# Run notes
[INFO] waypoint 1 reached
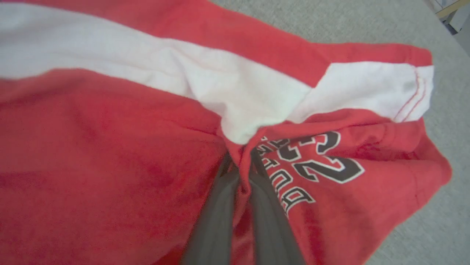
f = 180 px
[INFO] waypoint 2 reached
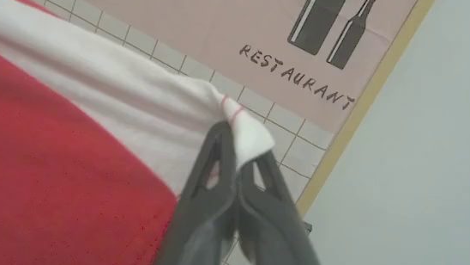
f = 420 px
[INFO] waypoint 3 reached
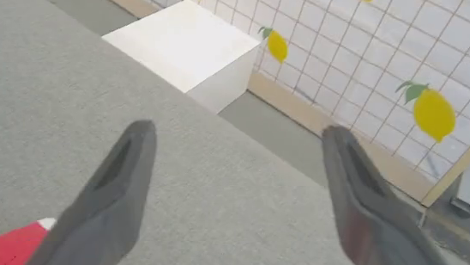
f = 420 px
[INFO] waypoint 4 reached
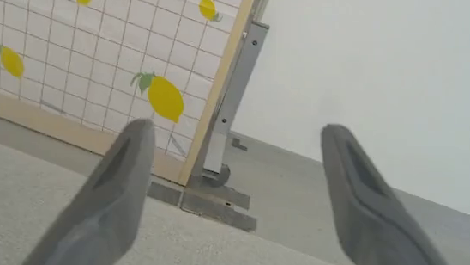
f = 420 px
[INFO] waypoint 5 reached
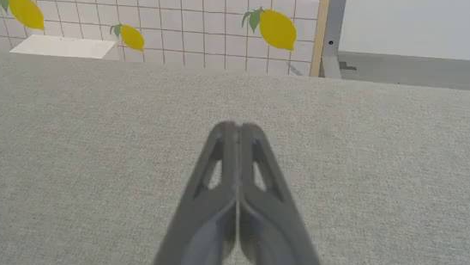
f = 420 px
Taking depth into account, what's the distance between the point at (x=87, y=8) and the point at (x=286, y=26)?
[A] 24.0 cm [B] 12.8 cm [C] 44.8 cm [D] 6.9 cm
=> C
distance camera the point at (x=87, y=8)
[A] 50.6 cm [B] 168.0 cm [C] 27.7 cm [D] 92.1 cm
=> D
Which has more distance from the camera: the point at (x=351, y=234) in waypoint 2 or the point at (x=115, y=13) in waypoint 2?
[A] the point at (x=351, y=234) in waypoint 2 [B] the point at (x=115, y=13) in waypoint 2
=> A
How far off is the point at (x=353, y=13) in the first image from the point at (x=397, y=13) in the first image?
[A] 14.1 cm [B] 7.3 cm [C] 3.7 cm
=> C
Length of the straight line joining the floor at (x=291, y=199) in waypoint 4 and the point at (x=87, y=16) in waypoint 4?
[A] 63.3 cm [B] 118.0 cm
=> A
